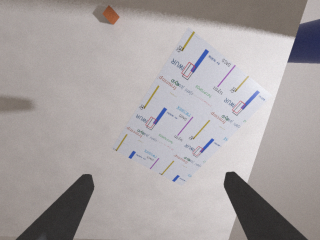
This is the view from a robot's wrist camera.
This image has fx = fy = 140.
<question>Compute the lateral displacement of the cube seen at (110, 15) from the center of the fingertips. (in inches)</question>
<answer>It's 2.9 inches to the left.</answer>
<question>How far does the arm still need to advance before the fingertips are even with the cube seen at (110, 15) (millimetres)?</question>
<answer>184 millimetres from the fingertips.</answer>
